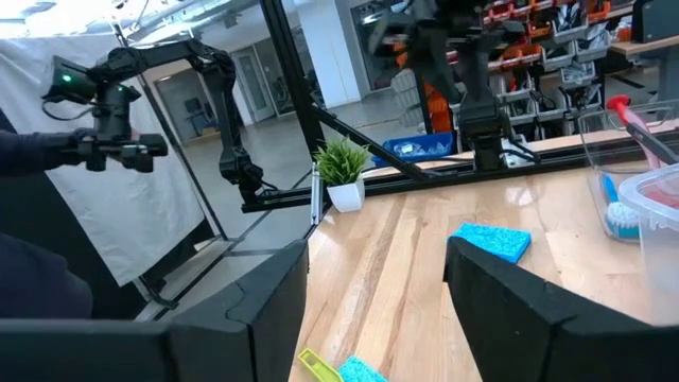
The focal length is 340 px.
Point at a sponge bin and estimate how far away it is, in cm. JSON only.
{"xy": [607, 134], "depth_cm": 68.3}
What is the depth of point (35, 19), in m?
2.71
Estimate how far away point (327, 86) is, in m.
5.75
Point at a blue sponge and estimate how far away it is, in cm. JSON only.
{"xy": [505, 242], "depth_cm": 48.3}
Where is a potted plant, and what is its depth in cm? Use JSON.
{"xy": [341, 159], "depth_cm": 71.4}
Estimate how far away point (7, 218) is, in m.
1.65
